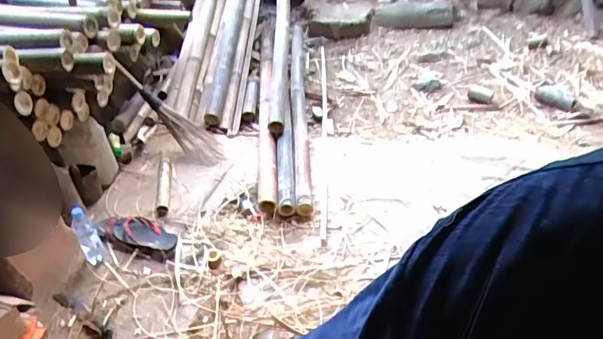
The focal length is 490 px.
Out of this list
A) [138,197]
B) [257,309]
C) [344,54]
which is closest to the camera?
[257,309]

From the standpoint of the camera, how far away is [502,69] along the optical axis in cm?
262.3

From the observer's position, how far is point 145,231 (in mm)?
1769

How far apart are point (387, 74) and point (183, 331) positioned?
1793mm

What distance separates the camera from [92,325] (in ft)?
5.068

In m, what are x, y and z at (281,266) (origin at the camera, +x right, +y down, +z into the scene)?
(-0.070, 0.340, 1.721)

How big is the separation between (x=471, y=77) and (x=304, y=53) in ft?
2.948

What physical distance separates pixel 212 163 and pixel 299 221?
1.635ft

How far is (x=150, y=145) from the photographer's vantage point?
2155mm

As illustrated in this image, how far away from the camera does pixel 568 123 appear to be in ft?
7.661

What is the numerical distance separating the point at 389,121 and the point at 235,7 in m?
0.989

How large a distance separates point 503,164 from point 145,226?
1533mm

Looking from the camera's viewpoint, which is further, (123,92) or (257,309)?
(123,92)

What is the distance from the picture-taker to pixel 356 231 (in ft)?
6.030

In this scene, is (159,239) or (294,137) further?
(294,137)

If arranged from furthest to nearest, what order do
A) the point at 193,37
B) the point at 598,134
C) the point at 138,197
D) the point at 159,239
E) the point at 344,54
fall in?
the point at 344,54
the point at 193,37
the point at 598,134
the point at 138,197
the point at 159,239

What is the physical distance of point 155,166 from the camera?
2086mm

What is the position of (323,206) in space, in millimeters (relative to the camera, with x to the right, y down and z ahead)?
(87, 144, 1899)

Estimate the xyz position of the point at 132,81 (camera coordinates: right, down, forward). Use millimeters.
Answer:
(-692, -359, 2010)

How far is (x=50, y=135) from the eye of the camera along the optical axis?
1.626m

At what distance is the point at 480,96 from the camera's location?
252.3 cm

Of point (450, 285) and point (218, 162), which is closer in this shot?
point (450, 285)

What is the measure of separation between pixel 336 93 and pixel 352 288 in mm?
1273
